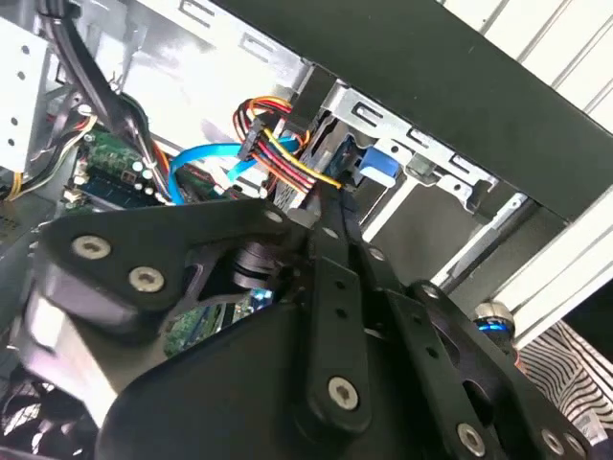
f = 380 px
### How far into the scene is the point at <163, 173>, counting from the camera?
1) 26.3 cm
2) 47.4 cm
1

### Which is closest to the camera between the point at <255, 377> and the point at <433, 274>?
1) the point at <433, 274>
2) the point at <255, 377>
2

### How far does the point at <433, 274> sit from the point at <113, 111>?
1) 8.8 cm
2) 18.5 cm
2

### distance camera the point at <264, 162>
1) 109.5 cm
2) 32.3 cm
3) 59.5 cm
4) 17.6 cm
4

